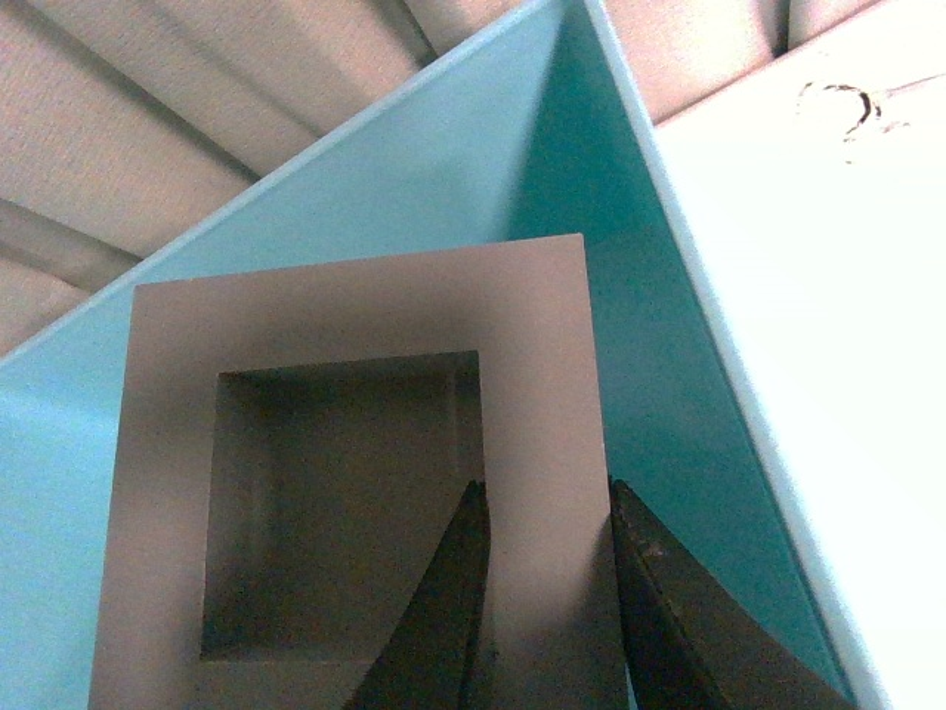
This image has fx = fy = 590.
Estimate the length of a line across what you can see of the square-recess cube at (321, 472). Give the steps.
Real span ≈ 8.1 cm
Endpoints: (116, 473), (605, 471)
Apparent span = sqrt((605 - 116)^2 + (473 - 471)^2) = 489 px
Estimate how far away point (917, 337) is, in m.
0.180
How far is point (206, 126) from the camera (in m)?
0.203
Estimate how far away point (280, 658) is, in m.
0.091
